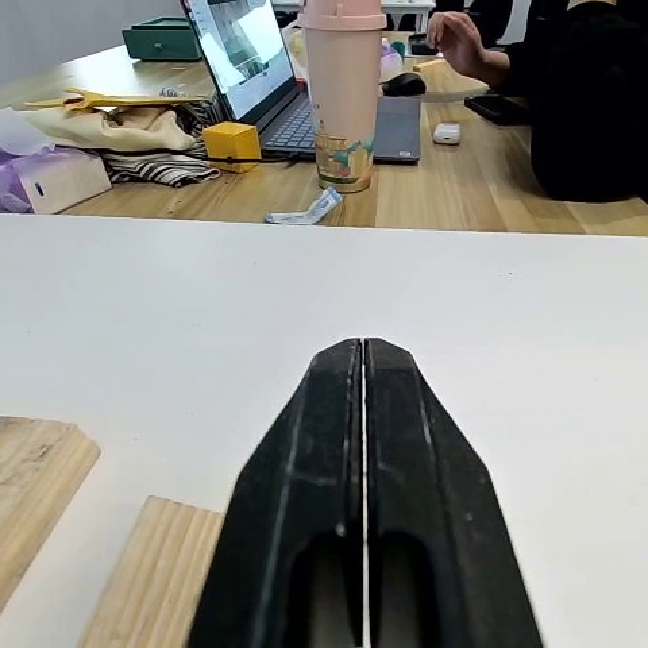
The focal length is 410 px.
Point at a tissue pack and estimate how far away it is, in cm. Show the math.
Pixel: (11, 180)
Opposite edges: (27, 155), (27, 212)
Size in the image = 212 - 155 = 57 px
Real size: about 5.6 cm
Depth = focal length * real size / size in the image = 410 * 5.6 / 57 = 40.3 cm
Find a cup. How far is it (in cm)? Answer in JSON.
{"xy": [344, 81], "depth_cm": 41.3}
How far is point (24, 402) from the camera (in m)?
0.24
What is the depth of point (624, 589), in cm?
17.3
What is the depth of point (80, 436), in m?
0.21
